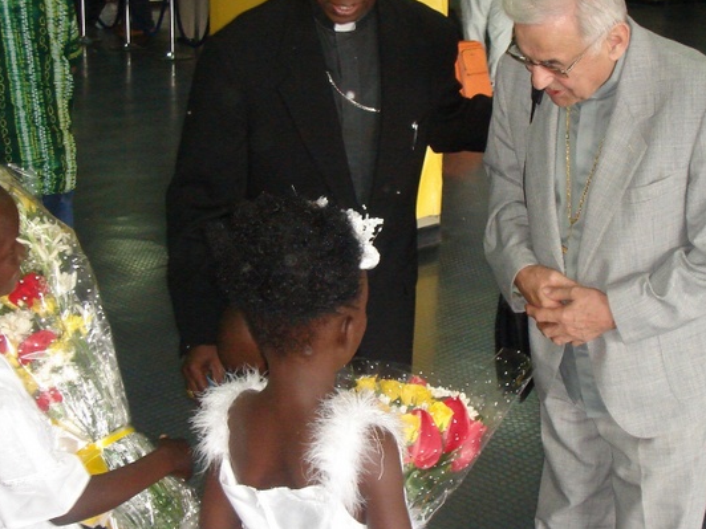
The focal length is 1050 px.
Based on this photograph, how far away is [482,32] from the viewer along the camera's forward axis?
885 centimetres

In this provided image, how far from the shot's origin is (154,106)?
8.61m

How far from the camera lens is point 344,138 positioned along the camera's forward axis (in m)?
2.21

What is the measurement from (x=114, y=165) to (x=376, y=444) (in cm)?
571

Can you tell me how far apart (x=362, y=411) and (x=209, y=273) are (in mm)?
759

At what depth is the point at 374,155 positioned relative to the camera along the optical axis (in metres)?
2.21

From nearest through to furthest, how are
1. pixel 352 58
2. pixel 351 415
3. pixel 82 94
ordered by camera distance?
pixel 351 415, pixel 352 58, pixel 82 94

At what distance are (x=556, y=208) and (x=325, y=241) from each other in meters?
0.76

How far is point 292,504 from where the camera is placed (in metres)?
1.53

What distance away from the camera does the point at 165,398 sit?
3.79 m

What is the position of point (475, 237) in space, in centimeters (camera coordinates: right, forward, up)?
(66, 566, 14)

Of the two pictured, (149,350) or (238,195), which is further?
(149,350)

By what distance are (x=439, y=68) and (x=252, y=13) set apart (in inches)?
16.4

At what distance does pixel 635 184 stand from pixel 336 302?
2.34 feet

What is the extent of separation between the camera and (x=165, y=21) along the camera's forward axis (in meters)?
13.4

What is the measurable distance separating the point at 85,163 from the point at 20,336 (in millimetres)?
5219

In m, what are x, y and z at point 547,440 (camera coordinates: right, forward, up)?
(0.43, 2.32, -0.39)

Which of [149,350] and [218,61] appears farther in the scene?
[149,350]

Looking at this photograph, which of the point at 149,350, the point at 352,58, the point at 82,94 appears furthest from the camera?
the point at 82,94

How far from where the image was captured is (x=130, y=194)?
6.26 m

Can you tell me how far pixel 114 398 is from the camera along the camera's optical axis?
1971 millimetres

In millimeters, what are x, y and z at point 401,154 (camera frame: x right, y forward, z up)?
(102, 2214, 232)

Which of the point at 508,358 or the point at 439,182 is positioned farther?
the point at 439,182
